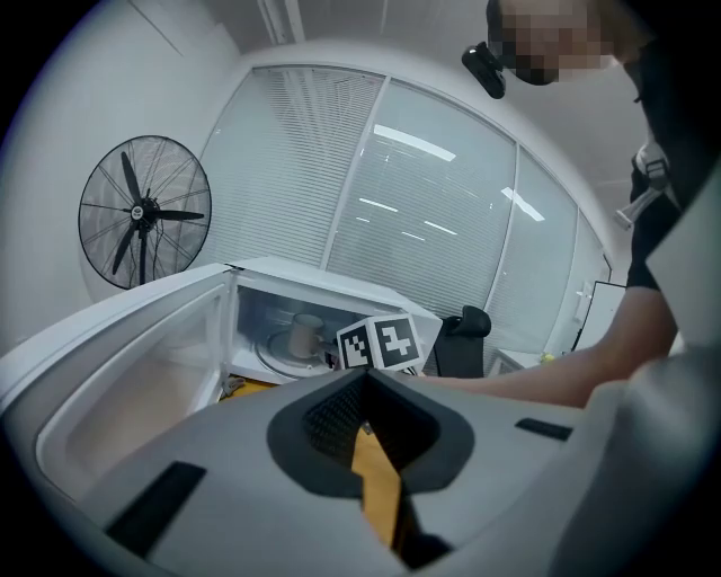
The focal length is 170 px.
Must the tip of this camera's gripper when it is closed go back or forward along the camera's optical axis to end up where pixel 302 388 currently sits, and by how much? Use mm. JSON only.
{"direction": "back", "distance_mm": 37}

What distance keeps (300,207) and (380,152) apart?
1.815 feet

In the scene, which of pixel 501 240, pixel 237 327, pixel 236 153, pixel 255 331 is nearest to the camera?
pixel 237 327

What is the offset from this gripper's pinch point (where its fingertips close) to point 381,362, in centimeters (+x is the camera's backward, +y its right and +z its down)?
(-6.1, 1.2, 2.5)

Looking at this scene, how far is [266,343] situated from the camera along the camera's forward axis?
16.03 inches

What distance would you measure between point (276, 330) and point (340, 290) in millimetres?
295

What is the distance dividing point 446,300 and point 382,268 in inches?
17.83

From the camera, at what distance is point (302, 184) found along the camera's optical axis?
82.5cm

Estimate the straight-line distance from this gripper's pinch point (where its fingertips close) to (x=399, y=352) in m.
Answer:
0.085

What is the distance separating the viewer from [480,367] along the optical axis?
2.965 feet

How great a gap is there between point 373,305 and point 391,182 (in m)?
0.819

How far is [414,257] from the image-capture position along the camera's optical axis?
0.926 metres

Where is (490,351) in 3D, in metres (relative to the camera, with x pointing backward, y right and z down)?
(-1.085, 0.991, 0.486)

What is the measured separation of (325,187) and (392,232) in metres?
0.447

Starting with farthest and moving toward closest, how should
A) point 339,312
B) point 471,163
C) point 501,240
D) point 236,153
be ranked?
point 501,240
point 471,163
point 236,153
point 339,312

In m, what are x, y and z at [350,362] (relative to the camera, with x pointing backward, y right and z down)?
(-0.197, -0.013, 0.091)

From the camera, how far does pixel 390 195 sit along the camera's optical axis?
0.861 meters

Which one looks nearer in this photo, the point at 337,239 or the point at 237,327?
the point at 237,327

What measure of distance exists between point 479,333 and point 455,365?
0.243m

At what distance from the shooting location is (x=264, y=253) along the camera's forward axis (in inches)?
34.19

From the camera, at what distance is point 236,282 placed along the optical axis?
0.264 metres

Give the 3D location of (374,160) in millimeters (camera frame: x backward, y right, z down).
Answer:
(-822, 71, -717)

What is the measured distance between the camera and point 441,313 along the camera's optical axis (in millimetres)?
997

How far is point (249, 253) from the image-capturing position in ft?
2.822

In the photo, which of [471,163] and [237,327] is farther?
[471,163]

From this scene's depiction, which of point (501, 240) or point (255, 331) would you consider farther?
point (501, 240)

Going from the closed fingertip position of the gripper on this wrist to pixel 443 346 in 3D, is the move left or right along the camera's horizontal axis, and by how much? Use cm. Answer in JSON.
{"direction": "right", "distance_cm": 40.7}
